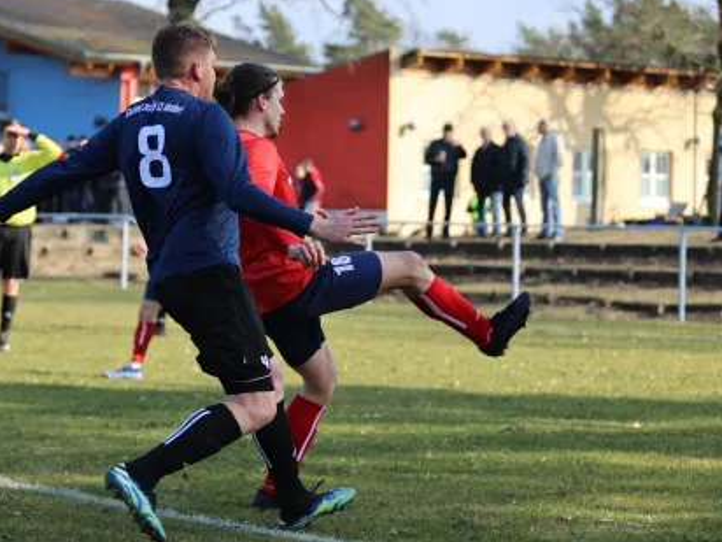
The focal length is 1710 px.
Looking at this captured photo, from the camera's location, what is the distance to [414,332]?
67.3 feet

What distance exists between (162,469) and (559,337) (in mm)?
13245

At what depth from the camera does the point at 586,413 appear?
1149cm

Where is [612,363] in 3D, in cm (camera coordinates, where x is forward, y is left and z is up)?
(1571, -230, -85)

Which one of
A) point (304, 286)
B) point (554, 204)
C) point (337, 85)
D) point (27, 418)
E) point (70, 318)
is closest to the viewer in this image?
point (304, 286)

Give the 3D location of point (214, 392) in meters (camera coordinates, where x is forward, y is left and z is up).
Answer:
(12.96, 1.11, -0.92)

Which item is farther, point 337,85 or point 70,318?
point 337,85

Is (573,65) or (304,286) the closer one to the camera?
(304,286)

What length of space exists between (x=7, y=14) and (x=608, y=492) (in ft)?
144

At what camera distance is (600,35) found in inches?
2053

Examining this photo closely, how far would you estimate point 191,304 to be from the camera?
6.49 m

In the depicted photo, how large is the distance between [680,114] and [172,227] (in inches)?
1719

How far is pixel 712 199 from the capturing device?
131 ft

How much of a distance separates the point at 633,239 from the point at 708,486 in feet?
64.4

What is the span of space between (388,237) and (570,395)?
17654mm

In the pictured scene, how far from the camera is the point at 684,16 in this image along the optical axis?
41.5 metres

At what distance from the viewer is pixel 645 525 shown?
23.2 ft

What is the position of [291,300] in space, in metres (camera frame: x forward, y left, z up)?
(7.28, 0.29, -0.13)

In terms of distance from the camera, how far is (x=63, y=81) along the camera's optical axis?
49569 mm

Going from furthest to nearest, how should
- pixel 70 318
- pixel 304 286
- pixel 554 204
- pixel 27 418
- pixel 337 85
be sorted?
pixel 337 85 > pixel 554 204 > pixel 70 318 > pixel 27 418 > pixel 304 286

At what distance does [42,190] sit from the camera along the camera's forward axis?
6.77 metres

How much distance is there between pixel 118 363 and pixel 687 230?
32.9 feet

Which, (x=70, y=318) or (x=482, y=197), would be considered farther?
(x=482, y=197)
